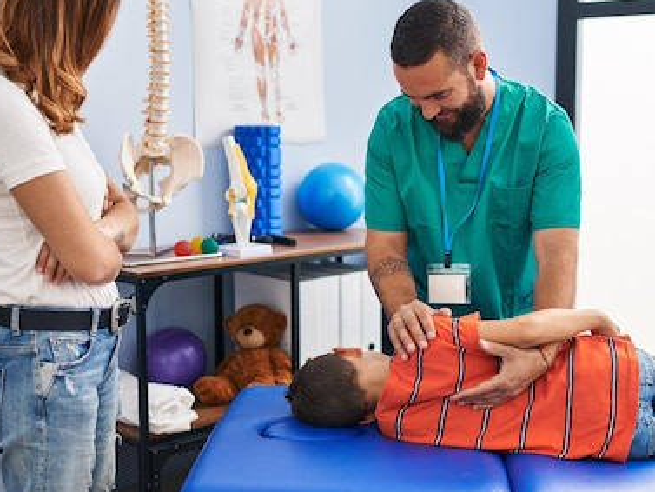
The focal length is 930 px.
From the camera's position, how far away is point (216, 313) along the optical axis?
9.11 ft

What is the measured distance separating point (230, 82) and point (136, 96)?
32cm

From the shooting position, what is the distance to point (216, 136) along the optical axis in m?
2.74

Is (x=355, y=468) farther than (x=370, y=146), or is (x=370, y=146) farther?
(x=370, y=146)

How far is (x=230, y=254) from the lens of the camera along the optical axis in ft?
7.91

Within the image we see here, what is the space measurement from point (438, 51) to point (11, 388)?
93cm

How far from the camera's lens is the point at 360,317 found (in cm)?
277

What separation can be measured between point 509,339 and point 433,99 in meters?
0.46

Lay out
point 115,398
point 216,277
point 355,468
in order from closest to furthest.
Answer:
point 355,468 → point 115,398 → point 216,277

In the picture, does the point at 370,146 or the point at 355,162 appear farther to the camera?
the point at 355,162

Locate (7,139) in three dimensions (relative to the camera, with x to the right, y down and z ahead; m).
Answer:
(-0.49, -0.16, 1.48)

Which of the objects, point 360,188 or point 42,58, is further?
point 360,188

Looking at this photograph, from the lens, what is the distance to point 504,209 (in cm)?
184

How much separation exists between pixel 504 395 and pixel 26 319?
2.65 feet

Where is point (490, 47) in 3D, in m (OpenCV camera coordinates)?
(0.57, -0.69, 3.24)

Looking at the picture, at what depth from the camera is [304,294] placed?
103 inches

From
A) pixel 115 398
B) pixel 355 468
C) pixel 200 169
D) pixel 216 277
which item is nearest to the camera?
pixel 355 468

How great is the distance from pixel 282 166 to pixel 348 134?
0.34 meters

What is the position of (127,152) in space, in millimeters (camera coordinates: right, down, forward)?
(-477, -224, 2258)

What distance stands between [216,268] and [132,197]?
0.27m

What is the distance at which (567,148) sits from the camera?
181 cm

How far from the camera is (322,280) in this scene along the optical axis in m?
2.64

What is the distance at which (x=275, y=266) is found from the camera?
264cm
